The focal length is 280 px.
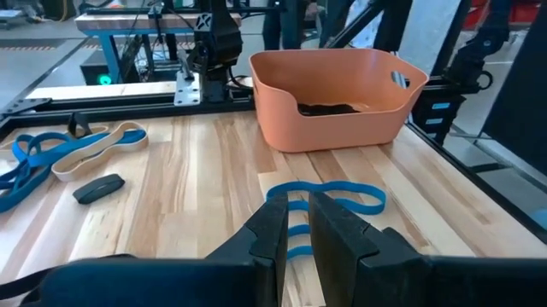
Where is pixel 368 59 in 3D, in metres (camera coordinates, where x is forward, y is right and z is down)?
(0.542, 0.184, -0.190)

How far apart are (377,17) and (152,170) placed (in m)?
0.512

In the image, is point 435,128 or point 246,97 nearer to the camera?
point 246,97

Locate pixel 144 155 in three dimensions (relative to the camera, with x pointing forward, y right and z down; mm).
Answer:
(446, -211, 0)

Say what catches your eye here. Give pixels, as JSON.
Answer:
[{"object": "blue rubber band", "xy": [364, 207]}]

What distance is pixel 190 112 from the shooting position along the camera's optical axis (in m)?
0.553

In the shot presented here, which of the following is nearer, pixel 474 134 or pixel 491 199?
pixel 491 199

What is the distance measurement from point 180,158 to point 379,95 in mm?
395

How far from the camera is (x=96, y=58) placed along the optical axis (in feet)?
6.572

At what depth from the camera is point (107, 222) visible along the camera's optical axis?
335 mm

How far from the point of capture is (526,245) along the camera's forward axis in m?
0.323

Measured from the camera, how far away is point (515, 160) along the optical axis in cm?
181.6

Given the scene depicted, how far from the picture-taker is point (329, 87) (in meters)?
0.572

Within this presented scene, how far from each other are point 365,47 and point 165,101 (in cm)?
43.2

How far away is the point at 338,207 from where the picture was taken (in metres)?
0.088

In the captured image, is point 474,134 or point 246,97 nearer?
point 246,97

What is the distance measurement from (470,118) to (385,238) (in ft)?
8.947

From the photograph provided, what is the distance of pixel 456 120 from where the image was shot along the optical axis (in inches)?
87.82
